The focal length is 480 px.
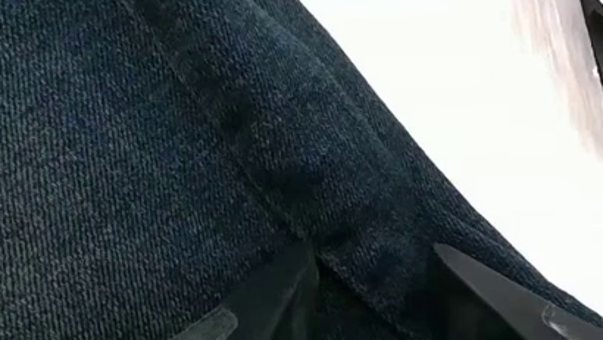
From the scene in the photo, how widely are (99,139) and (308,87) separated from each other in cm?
4.8

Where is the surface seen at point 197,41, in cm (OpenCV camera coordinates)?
(-2.4, -3.0, 11.3)

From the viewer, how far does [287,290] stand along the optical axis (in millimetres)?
79

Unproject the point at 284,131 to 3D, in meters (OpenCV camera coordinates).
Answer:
(-0.004, -0.009, 0.109)

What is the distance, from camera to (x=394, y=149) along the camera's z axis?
0.391ft

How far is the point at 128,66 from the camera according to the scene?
11.1cm

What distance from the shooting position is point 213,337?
0.064 metres

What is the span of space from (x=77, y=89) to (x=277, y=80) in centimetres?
4.4

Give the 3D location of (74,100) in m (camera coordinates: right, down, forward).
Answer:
(-0.049, -0.015, 0.105)

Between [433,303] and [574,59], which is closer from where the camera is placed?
[433,303]

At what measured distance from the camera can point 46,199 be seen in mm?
98

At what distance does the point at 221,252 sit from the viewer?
0.104 m

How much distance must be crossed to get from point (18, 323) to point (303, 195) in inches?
2.41

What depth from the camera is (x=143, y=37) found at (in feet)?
0.374

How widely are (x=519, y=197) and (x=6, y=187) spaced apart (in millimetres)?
135

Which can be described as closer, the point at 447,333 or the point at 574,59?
the point at 447,333

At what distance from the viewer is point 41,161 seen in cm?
10.0

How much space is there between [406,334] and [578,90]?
117 millimetres

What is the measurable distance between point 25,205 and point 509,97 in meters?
0.140

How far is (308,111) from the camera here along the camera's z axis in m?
0.112

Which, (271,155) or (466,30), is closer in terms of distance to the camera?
(271,155)
